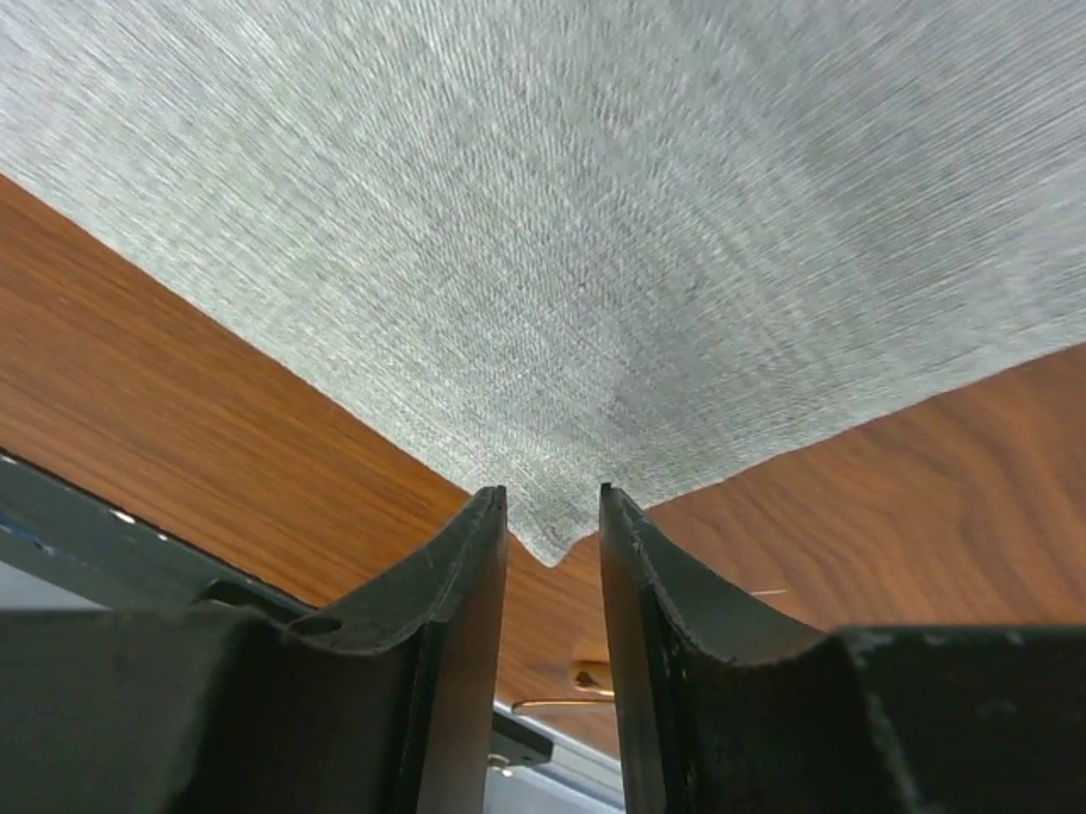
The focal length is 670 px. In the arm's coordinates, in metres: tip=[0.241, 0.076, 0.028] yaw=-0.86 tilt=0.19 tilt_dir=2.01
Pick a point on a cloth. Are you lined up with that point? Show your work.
Cloth: pixel (638, 245)
Where the gripper would land: (566, 428)
Offset right in the picture: about 0.012 m
Offset up in the picture: about 0.054 m
Picture right, in the arm's axes = (cos(yaw), sin(yaw)) = (cos(-0.86), sin(-0.86)) = (0.652, -0.758)
Picture up, in the arm's axes = (-sin(yaw), cos(yaw)) = (0.758, 0.652)
Move = offset right * picture right + offset up * picture up = 0.012 * (0.652, -0.758) + 0.054 * (0.758, 0.652) = (0.049, 0.026) m
New position = tip + move = (0.241, 0.076) + (0.049, 0.026) = (0.290, 0.102) m
Distance to move = sqrt(0.049^2 + 0.026^2) = 0.055 m
Lined up (within 0.02 m)? 0.055 >= 0.02, so no
